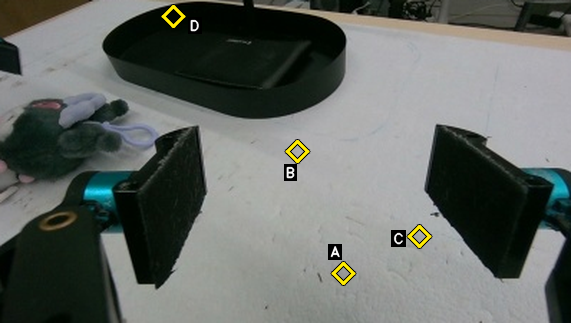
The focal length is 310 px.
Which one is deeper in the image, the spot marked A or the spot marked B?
The spot marked B
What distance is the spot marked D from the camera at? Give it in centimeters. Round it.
43 centimeters
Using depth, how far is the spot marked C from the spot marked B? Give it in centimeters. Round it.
11 centimeters
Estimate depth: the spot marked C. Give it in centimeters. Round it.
18 centimeters
